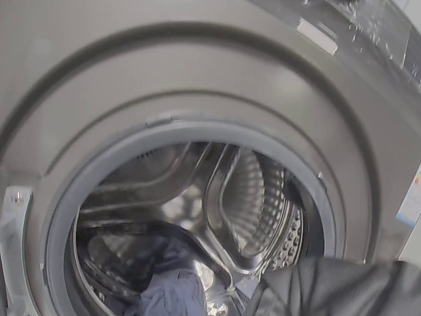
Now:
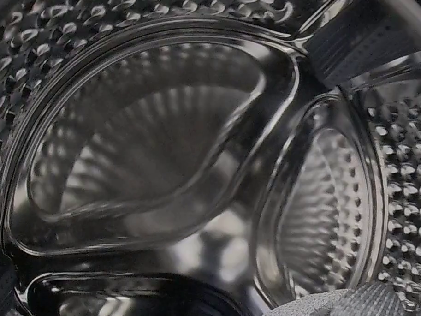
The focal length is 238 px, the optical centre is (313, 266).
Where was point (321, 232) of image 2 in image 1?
[251, 198]
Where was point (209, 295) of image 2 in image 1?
[182, 235]
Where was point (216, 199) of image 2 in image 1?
[186, 179]
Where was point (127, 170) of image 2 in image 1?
[135, 164]
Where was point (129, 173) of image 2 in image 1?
[137, 166]
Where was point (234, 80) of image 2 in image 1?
hidden
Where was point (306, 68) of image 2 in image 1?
hidden
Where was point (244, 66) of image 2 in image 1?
hidden
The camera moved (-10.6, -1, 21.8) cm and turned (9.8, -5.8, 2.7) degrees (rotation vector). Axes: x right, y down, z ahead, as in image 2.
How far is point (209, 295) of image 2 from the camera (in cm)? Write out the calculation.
Match in image 1: (182, 235)
Lens distortion: too large to triangulate
Depth by eye ≈ 26.7 cm
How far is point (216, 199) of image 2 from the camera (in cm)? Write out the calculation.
Match in image 1: (186, 179)
Lens distortion: too large to triangulate
Depth by eye ≈ 23.0 cm
